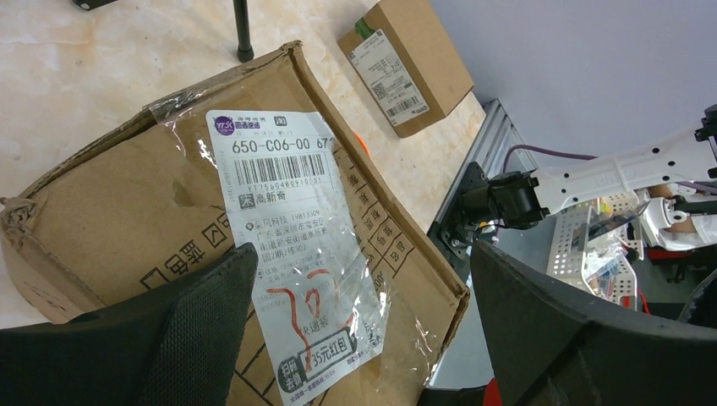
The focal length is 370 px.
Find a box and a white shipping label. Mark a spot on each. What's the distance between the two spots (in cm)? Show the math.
Box: pixel (396, 46), depth: about 49.4 cm
White shipping label: pixel (374, 58), depth: about 52.5 cm
Gap in the image plane: about 2.9 cm
Depth gap = 52.5 - 49.4 = 3.1 cm
Distance = sqrt(gap in the image plane^2 + depth gap^2) = sqrt(2.9^2 + 3.1^2) = 4.2 cm
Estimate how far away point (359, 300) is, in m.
0.185
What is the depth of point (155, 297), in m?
0.089
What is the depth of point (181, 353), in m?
0.087
